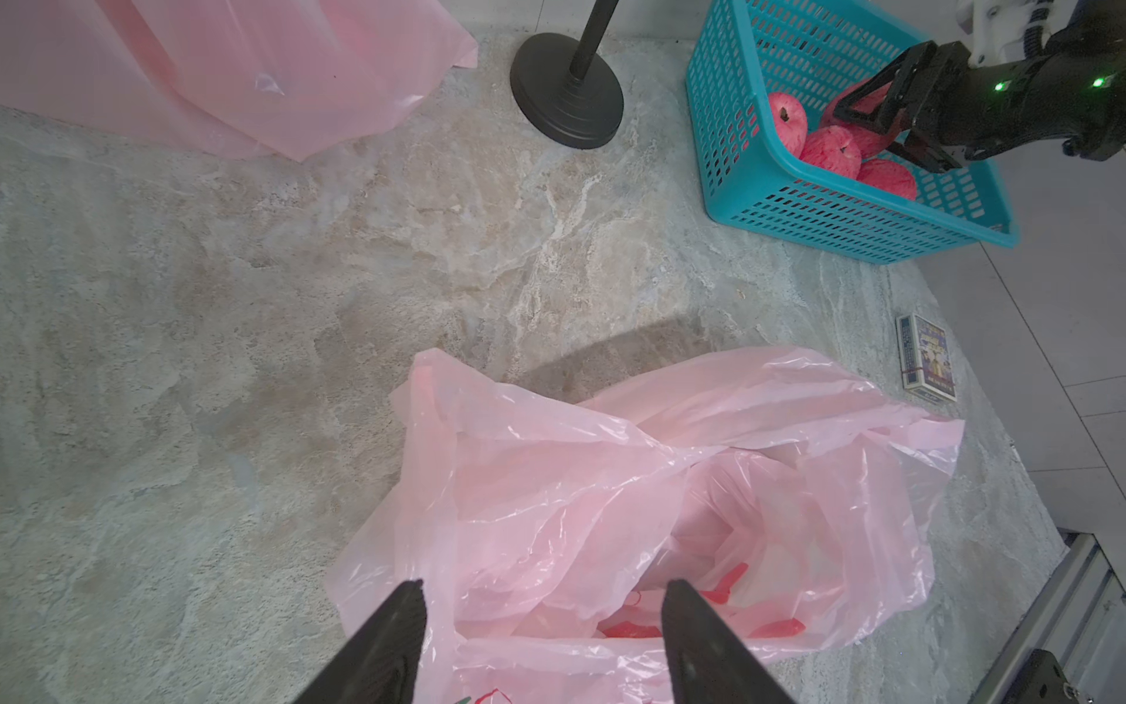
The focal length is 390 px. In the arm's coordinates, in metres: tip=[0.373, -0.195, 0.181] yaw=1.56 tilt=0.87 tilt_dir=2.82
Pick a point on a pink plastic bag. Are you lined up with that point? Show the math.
Pink plastic bag: at (745, 473)
Where the gripper would land if lowered straight down: (456, 544)
Error right in the picture: about 0.201 m
Error up in the picture: about 0.044 m
Picture right, in the arm's axes = (cos(yaw), sin(yaw)) = (cos(1.56), sin(1.56)) = (0.011, 1.000)
Picture up, in the arm's axes = (-sin(yaw), cos(yaw)) = (-1.000, 0.011)
Move = error right * picture right + error up * picture up = 0.201 * (0.011, 1.000) + 0.044 * (-1.000, 0.011) = (-0.042, 0.201) m
Target = tip + move = (0.373, -0.195) + (-0.042, 0.201) = (0.331, 0.006) m
Distance to move = sqrt((-0.042)^2 + 0.201^2) = 0.205 m
Lined up (within 0.02 m)? 0.205 >= 0.02, so no
